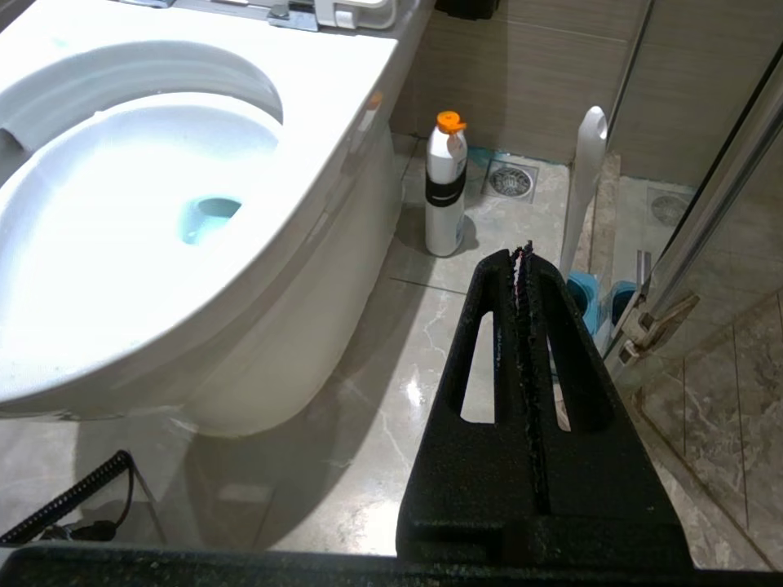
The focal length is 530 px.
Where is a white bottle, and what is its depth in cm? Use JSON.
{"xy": [447, 143], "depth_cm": 73.0}
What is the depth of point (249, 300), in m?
0.435
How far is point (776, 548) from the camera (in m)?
0.674
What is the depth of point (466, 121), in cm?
103.7
